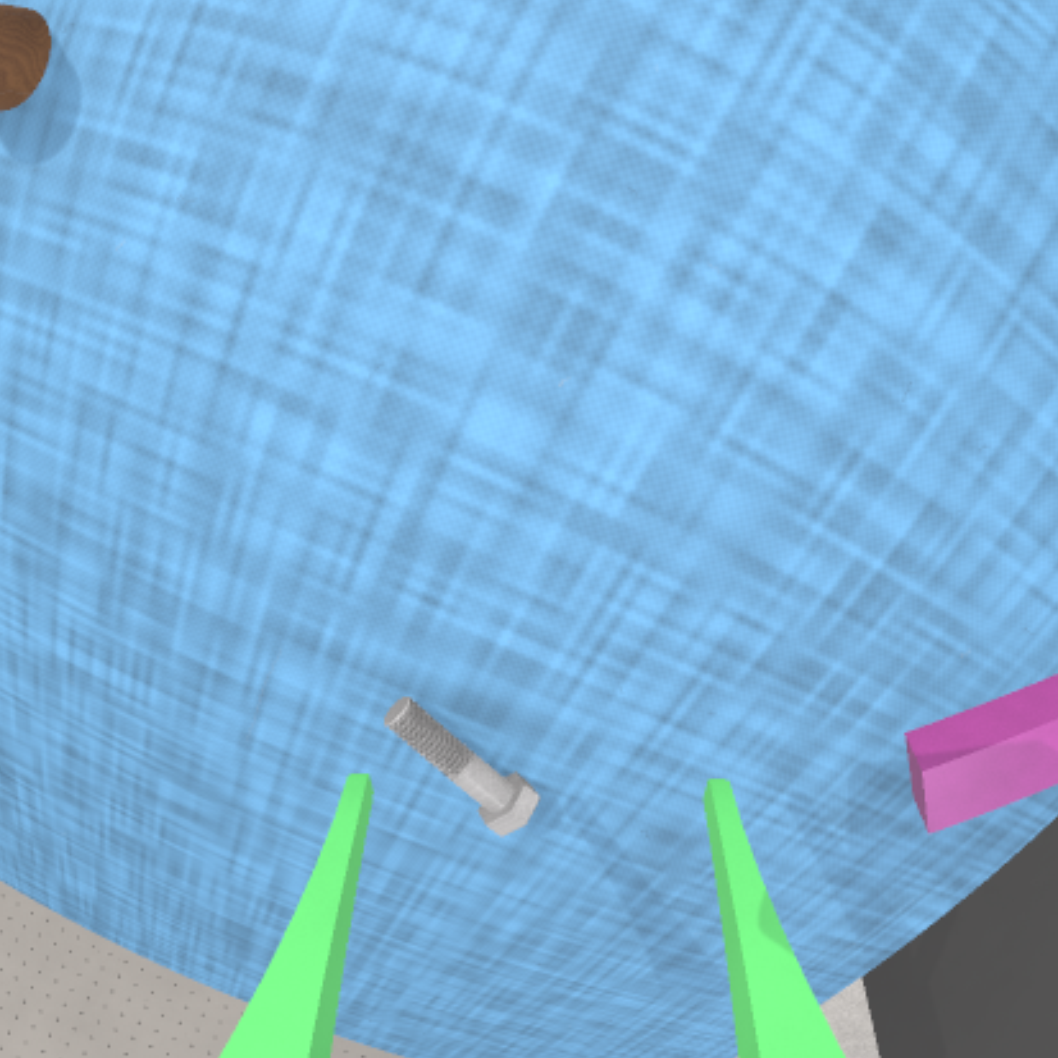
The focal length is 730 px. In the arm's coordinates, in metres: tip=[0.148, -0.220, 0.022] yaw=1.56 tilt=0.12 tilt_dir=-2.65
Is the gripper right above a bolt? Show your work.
Bolt: at (459, 762)
Where the gripper would land: (555, 612)
Offset right in the picture ≈ -0.027 m
Offset up in the picture ≈ -0.049 m
Picture right, in the arm's axes = (cos(yaw), sin(yaw)) = (cos(1.56), sin(1.56)) = (0.011, 1.000)
Picture up, in the arm's axes = (-sin(yaw), cos(yaw)) = (-1.000, 0.011)
Move = offset right × picture right + offset up × picture up = -0.027 × (0.011, 1.000) + (-0.049) × (-1.000, 0.011) = (0.049, -0.028) m
Goal = tip + move = (0.148, -0.220) + (0.049, -0.028) = (0.197, -0.248) m
Distance to move = √(0.049² + (-0.028)²) = 0.056 m
Lined up (within 0.02 m)? 0.056 ≥ 0.02, so no
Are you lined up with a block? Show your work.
Block: at (995, 751)
Where the gripper would land: (555, 612)
Offset right in the picture ≈ 0.144 m
Offset up in the picture ≈ -0.033 m
Picture right, in the arm's axes = (cos(yaw), sin(yaw)) = (cos(1.56), sin(1.56)) = (0.011, 1.000)
Picture up, in the arm's axes = (-sin(yaw), cos(yaw)) = (-1.000, 0.011)
Move = offset right × picture right + offset up × picture up = 0.144 × (0.011, 1.000) + (-0.033) × (-1.000, 0.011) = (0.035, 0.144) m
Goal = tip + move = (0.148, -0.220) + (0.035, 0.144) = (0.183, -0.076) m
Distance to move = √(0.035² + 0.144²) = 0.148 m
Lined up (within 0.02 m)? 0.148 ≥ 0.02, so no
